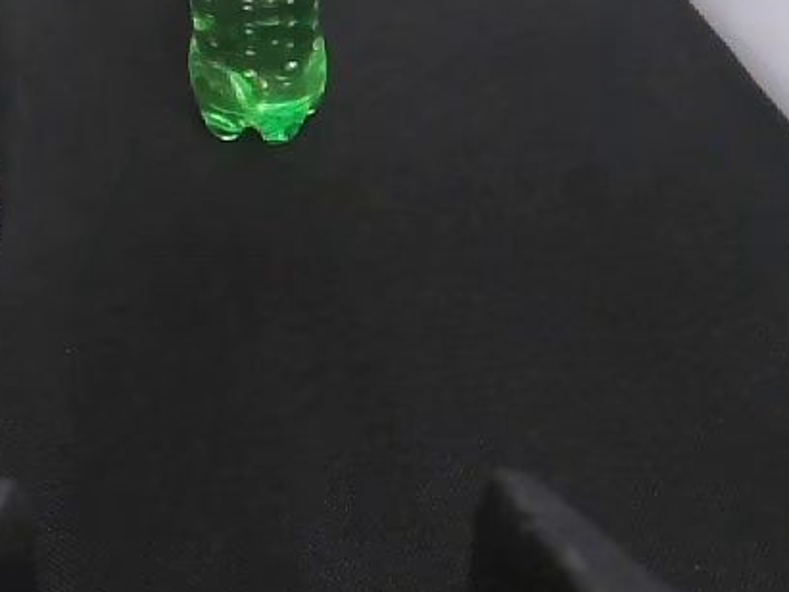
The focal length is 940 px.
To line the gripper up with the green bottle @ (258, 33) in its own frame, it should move 1cm to the right and 4cm up.
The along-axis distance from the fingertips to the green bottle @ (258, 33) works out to 27cm.
